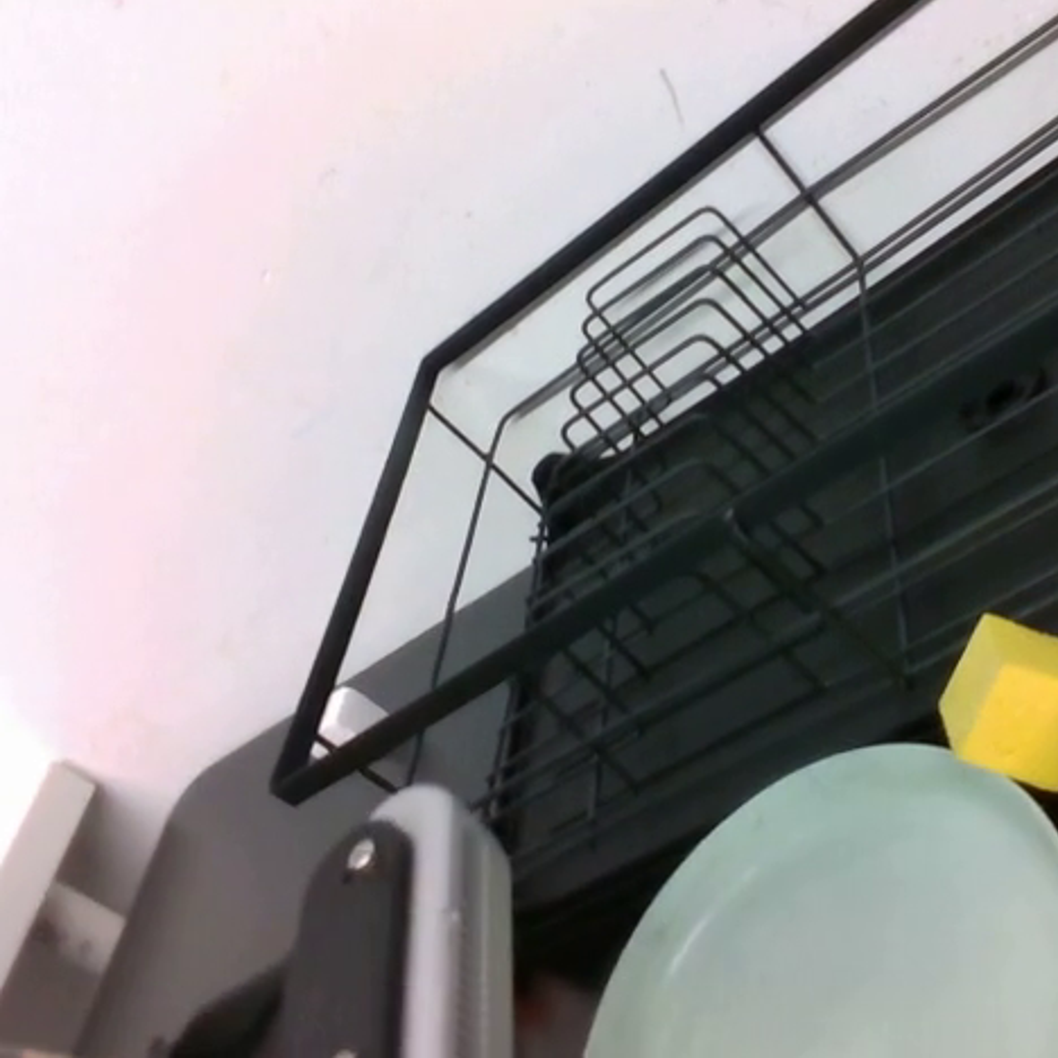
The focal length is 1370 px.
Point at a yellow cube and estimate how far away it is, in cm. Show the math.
Position in the image: (1011, 695)
Edge pixels: (995, 769), (1043, 635)
Apparent size = √((1043 − 995)² + (769 − 635)²) = 142 px
Actual size ≈ 4.8 cm
Depth = focal length × actual size / apparent size = 1370 × 4.8 / 142 = 46.3 cm
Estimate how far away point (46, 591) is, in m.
0.855
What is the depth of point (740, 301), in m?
0.739
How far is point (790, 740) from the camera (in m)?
0.526
